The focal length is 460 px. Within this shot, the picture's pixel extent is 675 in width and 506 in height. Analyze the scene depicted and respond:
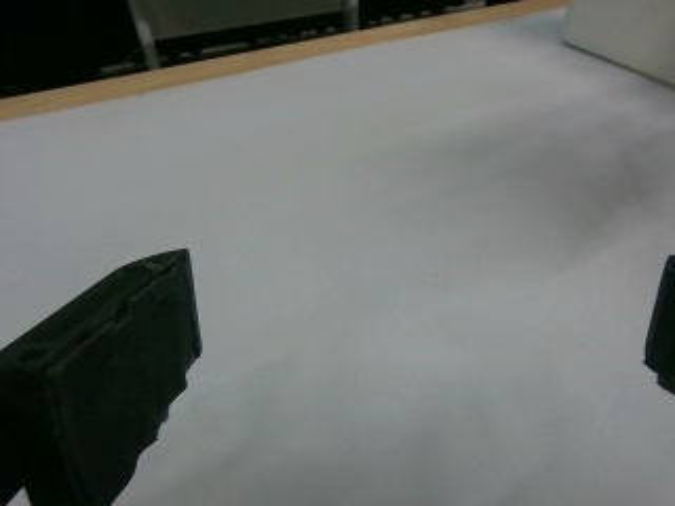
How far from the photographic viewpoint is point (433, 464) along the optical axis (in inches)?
5.92

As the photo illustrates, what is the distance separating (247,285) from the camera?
0.215 m

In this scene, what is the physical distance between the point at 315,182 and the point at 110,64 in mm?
1677

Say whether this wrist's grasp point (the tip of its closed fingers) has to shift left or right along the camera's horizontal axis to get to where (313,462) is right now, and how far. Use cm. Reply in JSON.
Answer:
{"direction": "left", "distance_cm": 2.8}

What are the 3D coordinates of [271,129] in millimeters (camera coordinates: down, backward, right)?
(-86, -323, -45)

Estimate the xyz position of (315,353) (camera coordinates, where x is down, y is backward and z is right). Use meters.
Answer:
(0.040, -0.186, -0.009)

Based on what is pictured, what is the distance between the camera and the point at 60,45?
4.827 ft

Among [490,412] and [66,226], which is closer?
[490,412]

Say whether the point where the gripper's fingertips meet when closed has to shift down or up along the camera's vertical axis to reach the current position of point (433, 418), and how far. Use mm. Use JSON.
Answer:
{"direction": "down", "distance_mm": 52}

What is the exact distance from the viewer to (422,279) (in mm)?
213

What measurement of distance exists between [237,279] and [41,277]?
0.299 ft

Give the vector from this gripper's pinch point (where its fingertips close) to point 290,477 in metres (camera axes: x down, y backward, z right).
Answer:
(0.066, -0.039, -0.035)

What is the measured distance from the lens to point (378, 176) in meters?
0.277

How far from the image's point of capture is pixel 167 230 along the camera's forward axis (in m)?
0.246

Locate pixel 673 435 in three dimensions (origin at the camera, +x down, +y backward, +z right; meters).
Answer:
(0.065, -0.151, 0.120)

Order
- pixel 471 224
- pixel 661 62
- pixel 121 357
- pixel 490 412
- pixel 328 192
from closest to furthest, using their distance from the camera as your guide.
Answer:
1. pixel 121 357
2. pixel 490 412
3. pixel 471 224
4. pixel 328 192
5. pixel 661 62

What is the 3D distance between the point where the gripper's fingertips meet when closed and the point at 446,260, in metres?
0.114

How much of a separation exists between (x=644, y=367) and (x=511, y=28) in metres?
0.423

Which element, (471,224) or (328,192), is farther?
(328,192)

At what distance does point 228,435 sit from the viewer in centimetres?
16.3

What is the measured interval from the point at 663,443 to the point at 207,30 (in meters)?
1.774

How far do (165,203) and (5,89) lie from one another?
1850 millimetres

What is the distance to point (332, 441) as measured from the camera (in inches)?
6.26

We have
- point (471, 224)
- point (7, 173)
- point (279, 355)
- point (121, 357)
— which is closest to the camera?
point (121, 357)

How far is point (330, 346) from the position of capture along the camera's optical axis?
7.39 inches

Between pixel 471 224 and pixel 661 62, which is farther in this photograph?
pixel 661 62
